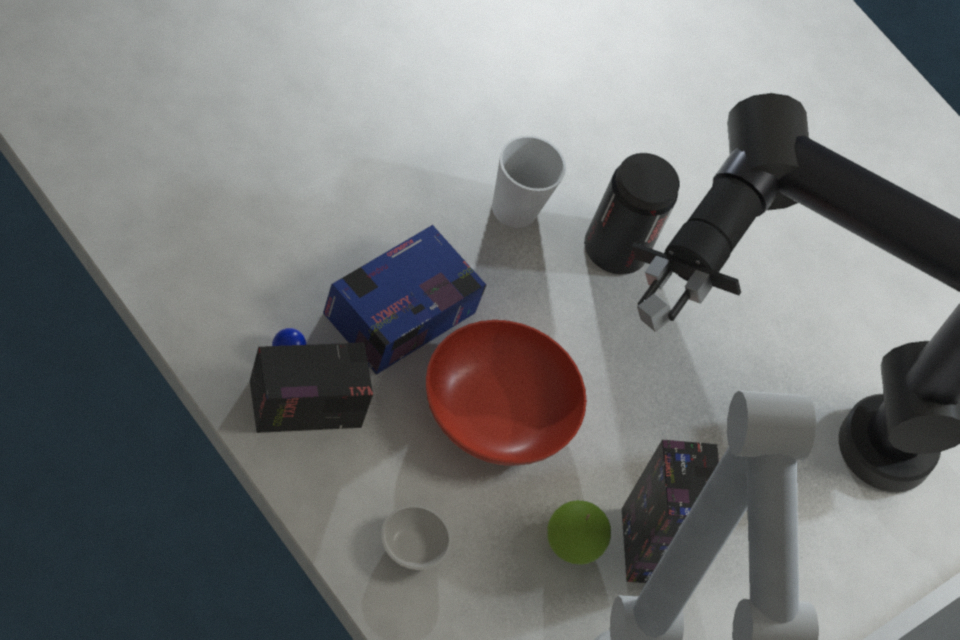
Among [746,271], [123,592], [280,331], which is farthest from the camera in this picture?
[123,592]

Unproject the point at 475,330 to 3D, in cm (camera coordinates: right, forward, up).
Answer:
(-0.5, 259.4, -1.2)

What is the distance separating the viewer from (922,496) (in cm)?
265.5

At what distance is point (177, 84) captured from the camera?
107.82 inches

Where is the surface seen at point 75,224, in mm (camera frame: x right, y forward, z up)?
(-471, 2600, 111)

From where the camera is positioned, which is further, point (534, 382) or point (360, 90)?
point (360, 90)

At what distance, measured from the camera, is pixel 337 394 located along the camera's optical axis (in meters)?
2.46

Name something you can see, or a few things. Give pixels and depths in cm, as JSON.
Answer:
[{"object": "bowl", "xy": [505, 392], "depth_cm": 260.1}, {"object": "cup", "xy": [526, 179], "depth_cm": 274.3}]

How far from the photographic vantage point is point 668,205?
8.604ft

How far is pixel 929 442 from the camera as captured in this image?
256.4 centimetres

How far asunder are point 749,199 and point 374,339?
452 mm

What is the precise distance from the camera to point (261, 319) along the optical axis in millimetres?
2586

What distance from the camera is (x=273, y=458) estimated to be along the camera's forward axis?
249.4 centimetres

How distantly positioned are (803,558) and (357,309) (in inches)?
23.16

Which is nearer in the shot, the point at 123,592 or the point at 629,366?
the point at 629,366

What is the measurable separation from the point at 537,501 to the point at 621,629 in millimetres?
263

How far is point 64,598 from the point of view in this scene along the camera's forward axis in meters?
3.34
